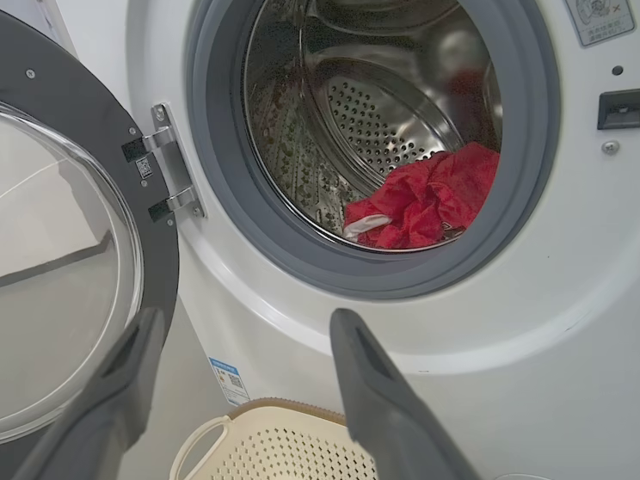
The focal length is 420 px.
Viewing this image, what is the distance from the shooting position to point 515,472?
41.7 centimetres

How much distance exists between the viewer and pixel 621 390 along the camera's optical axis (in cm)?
32.5

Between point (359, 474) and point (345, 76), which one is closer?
point (359, 474)

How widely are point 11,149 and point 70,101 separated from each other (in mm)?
70

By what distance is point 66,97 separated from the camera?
0.345 metres

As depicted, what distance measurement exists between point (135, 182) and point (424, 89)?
414 mm

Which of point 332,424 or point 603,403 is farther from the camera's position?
point 332,424

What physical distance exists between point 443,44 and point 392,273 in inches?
13.23

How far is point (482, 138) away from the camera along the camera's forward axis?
0.611 meters

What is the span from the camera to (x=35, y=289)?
0.341 m

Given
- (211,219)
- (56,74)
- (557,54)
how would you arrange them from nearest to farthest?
1. (557,54)
2. (56,74)
3. (211,219)

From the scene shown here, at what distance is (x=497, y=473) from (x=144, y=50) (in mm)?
539

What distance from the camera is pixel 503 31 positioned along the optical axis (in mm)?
264

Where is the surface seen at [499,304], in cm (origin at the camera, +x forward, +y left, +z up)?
(36.2, -13.8, -5.2)

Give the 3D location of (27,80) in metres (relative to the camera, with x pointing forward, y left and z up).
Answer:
(0.312, 0.243, 0.136)

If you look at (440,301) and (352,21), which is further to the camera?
(352,21)

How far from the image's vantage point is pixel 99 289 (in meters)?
0.397

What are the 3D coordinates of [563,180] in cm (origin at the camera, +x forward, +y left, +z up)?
(29.4, -14.9, 3.7)

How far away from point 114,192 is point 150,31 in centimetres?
16.1

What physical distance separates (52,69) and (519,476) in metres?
0.562

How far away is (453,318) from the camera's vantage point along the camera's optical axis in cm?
39.0

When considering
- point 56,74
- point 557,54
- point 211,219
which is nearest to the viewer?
point 557,54

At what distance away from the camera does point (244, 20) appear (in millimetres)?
371
